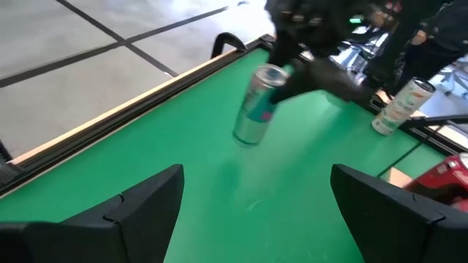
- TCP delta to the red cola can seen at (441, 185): 312 millimetres to the right, 146 millimetres down, 223 millimetres forward
